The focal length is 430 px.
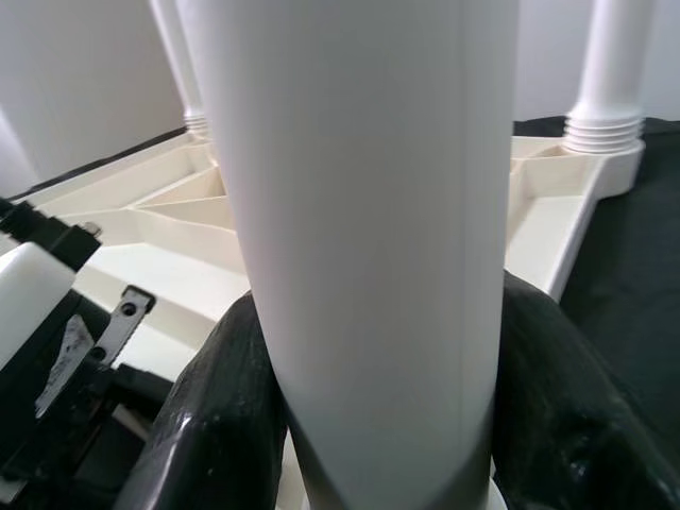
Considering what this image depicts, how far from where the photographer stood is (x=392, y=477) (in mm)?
61

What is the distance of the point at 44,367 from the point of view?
107mm

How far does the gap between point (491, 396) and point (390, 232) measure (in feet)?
0.10

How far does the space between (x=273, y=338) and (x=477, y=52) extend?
0.04 meters

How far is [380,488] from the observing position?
62 millimetres

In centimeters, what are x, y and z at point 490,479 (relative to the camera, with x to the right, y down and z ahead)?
(2.4, 3.8, 7.0)

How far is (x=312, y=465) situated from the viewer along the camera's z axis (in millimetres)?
66

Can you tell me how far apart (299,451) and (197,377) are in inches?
0.83

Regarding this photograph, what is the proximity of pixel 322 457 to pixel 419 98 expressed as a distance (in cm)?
5.2

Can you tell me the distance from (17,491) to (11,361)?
35 mm

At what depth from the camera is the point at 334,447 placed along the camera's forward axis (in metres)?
0.06

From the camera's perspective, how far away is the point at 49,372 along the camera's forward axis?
0.11 metres

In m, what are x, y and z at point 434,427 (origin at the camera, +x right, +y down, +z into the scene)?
(0.012, 0.024, 0.058)

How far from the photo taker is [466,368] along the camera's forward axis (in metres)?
0.06

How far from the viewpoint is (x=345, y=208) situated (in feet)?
0.17

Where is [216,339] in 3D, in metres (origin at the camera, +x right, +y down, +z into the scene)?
(-0.020, 0.014, 0.067)

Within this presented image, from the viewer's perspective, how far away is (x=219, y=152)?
5.6 cm
